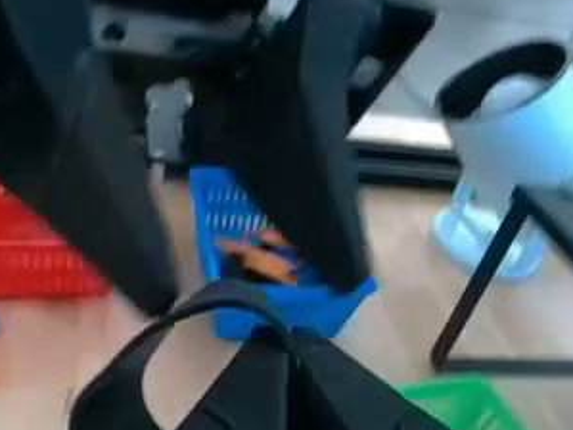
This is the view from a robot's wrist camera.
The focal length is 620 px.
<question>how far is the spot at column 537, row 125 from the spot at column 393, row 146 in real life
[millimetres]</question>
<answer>247 millimetres</answer>
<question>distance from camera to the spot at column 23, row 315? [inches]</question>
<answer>16.0 inches</answer>
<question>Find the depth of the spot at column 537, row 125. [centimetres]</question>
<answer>48.8 centimetres</answer>
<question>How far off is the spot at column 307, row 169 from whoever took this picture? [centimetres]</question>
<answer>15.3 centimetres</answer>
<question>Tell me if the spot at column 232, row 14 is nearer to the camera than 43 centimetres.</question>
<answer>Yes</answer>
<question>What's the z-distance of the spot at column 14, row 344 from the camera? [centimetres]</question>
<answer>38.3 centimetres</answer>
